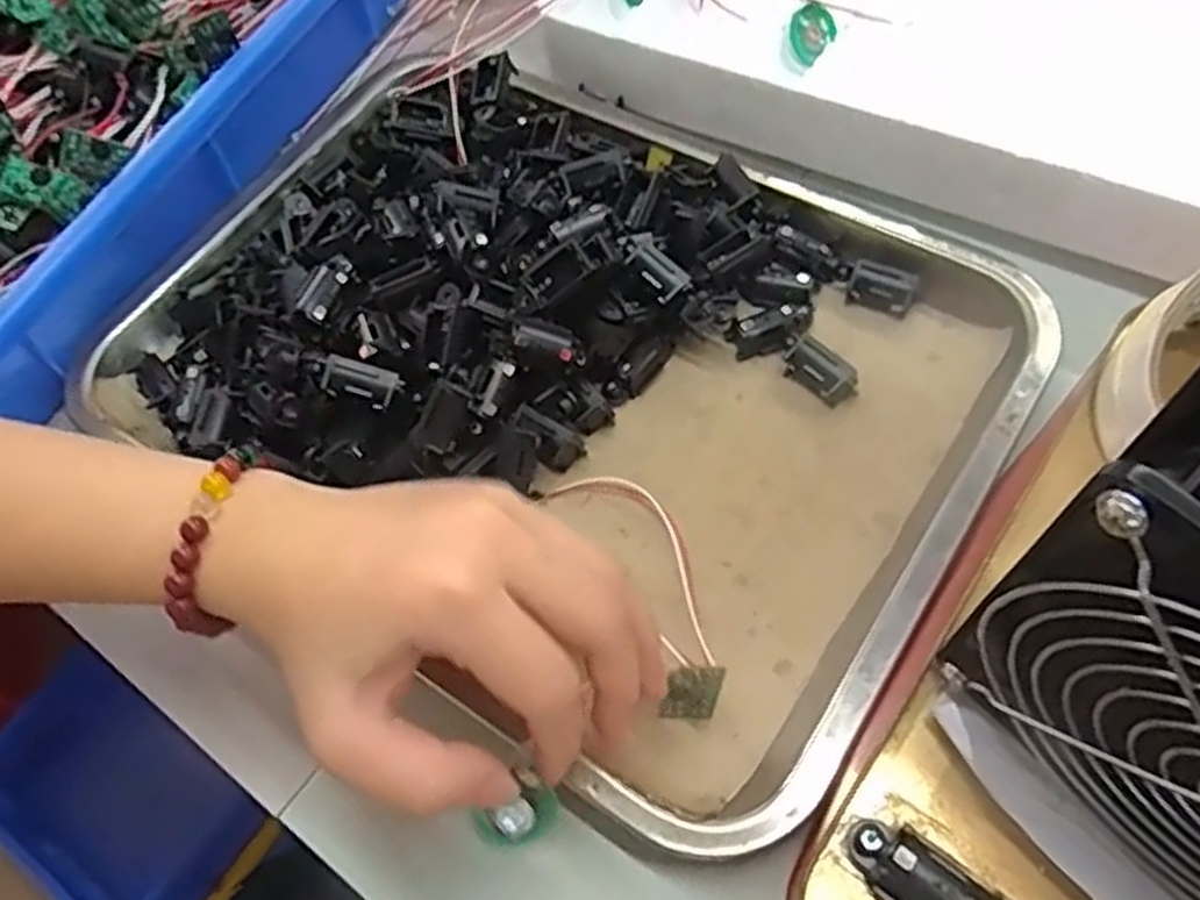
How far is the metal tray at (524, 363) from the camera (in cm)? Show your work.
Edge pixels: (168, 274), (893, 669)
Real size ≈ 33.4 cm
Size in pixels = √((893 − 168)² + (669 − 274)²) = 826 px
Focal length ≈ 900 px
Distance = focal length × real size / size in pixels = 900 × 33.4 / 826 = 36.4 cm
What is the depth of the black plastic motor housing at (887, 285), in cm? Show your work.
Edge pixels: (849, 277), (915, 297)
Real size ≈ 2.9 cm
Size in pixels = √((915 − 849)² + (297 − 277)²) = 69 px
Distance = focal length × real size / size in pixels = 900 × 2.9 / 69 = 37.8 cm
